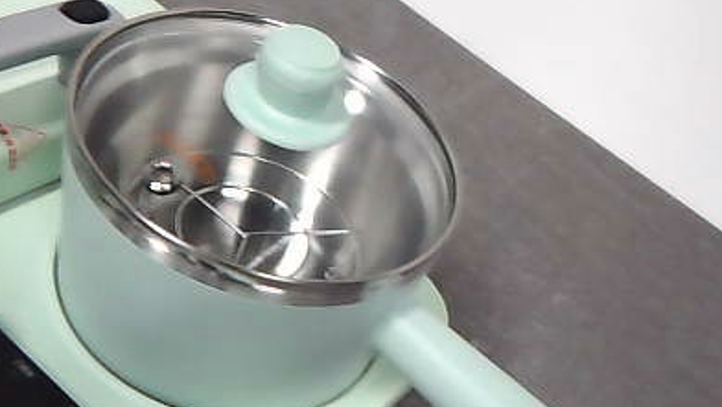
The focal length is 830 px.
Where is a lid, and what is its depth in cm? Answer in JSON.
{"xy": [244, 107], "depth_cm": 31.8}
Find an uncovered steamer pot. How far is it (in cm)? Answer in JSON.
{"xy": [260, 186], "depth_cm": 38.0}
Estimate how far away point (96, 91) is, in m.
0.324
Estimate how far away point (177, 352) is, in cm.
31.4
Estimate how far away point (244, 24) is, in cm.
36.2
